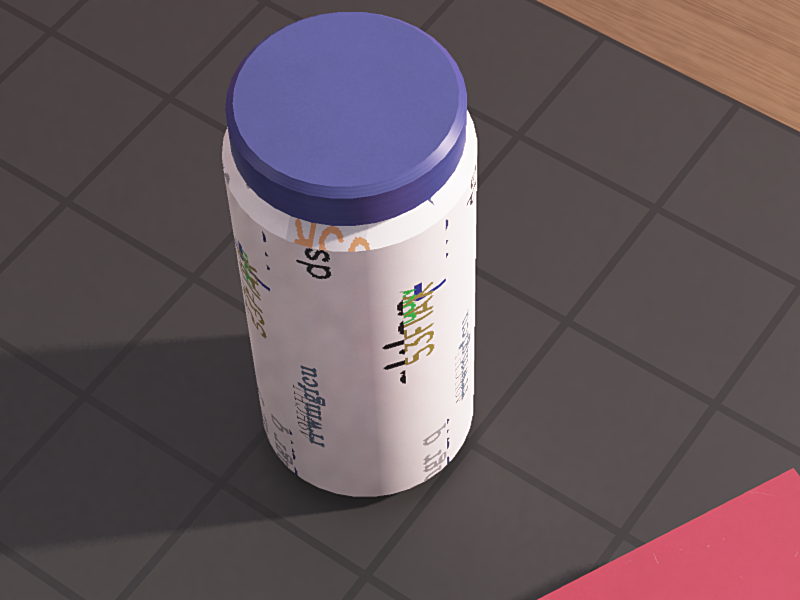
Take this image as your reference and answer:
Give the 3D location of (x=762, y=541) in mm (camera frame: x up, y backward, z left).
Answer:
(-65, -532, -97)

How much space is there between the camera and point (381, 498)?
1.932 ft

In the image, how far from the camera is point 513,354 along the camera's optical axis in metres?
0.616

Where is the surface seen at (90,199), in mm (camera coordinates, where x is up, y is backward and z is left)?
(33, -654, 102)

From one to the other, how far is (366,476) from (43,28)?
22.5 centimetres

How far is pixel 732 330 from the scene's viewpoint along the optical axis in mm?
619

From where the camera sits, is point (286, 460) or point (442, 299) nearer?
point (442, 299)

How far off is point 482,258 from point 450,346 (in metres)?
0.104

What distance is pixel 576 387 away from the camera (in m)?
0.609

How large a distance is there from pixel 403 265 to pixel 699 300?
0.166 m

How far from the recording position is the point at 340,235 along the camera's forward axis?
0.479 metres

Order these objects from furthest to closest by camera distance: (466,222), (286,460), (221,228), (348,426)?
(221,228) → (286,460) → (348,426) → (466,222)

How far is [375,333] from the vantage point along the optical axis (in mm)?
511

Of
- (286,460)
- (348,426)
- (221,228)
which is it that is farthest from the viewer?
(221,228)

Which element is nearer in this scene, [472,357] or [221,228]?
[472,357]

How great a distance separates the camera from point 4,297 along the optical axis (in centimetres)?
63.3

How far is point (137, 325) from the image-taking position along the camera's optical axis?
626 mm

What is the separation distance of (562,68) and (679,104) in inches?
1.67

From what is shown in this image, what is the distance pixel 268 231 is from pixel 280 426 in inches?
3.99

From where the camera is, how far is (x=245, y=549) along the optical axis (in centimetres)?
58.1

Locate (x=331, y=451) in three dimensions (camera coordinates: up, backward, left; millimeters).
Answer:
(-43, -563, 19)

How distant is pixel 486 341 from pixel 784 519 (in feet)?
0.404

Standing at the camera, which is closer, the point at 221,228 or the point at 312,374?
the point at 312,374
